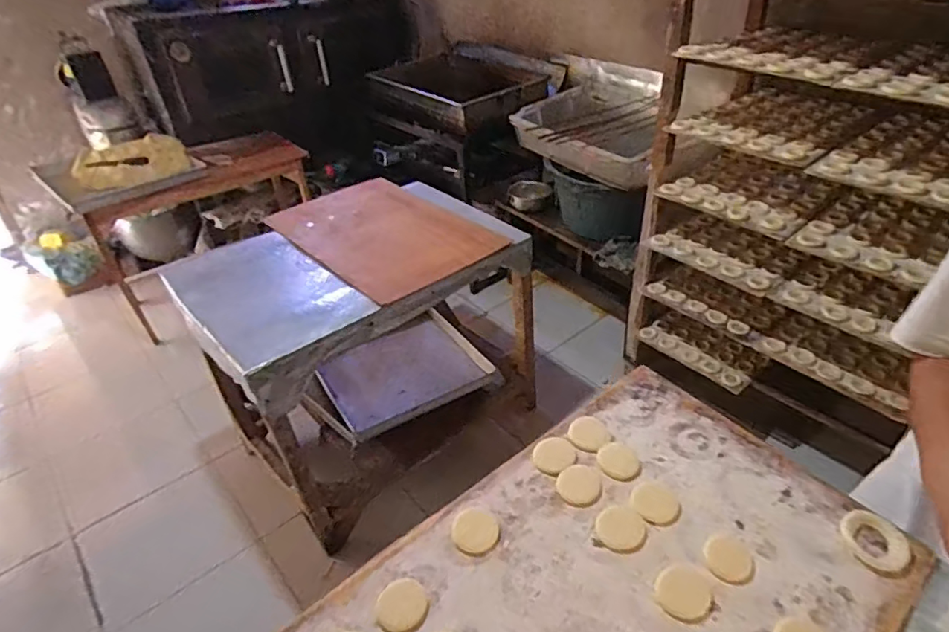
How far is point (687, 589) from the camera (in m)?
0.592
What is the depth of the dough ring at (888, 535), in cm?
63.9
